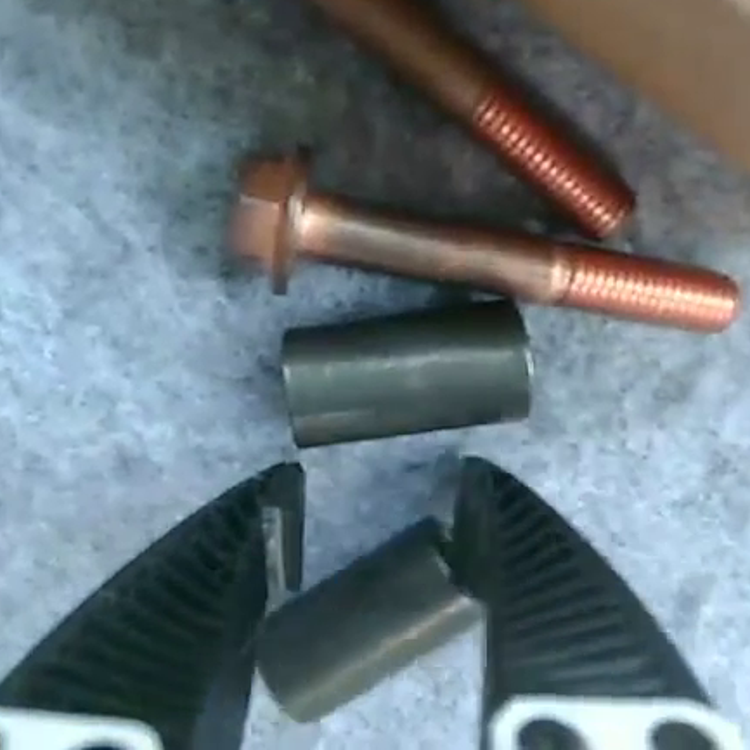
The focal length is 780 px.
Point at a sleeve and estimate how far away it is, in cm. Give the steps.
Position in the image: (355, 620)
Edge pixels: (334, 573), (394, 672)
Size in the image = √((394 - 334)² + (672 - 573)²) = 116 px
Physical size ≈ 1.8 cm
Depth = focal length · physical size / size in the image = 780 · 1.8 / 116 = 12.1 cm
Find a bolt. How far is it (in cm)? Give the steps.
Position in the image: (477, 257)
Edge pixels: (234, 206), (637, 321)
Size in the image = √((637 - 234)² + (321 - 206)²) = 419 px
Physical size ≈ 5.9 cm
Depth = focal length · physical size / size in the image = 780 · 5.9 / 419 = 11.0 cm
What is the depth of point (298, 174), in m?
0.10
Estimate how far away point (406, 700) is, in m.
0.14
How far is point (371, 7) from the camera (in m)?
0.10
